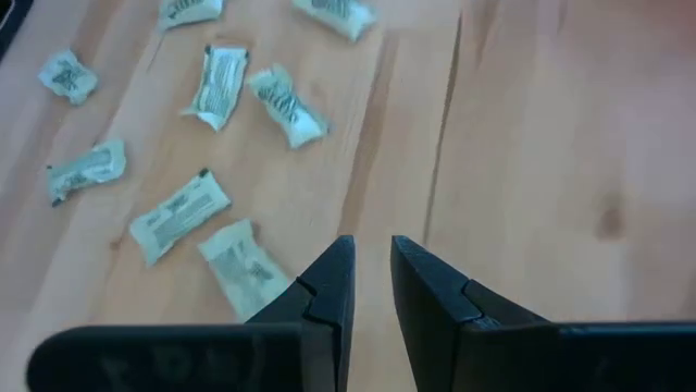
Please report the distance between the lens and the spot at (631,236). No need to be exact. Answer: The camera is 16 cm from the spot at (631,236).
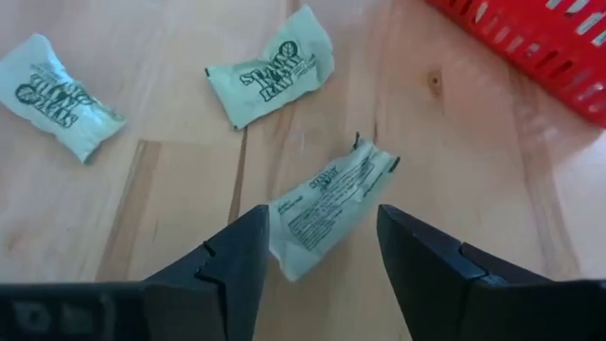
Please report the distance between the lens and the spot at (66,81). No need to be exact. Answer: The camera is 13 cm from the spot at (66,81).
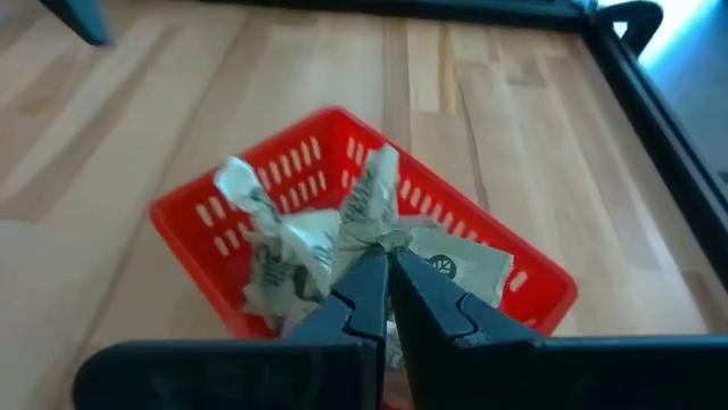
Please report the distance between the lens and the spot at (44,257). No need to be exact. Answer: The camera is 20 cm from the spot at (44,257).
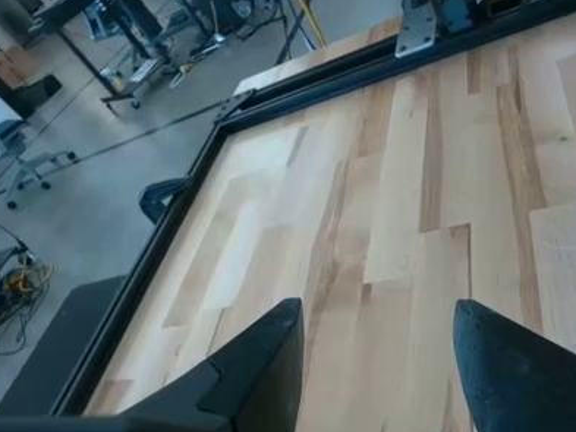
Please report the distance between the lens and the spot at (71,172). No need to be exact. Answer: The camera is 398 cm from the spot at (71,172).
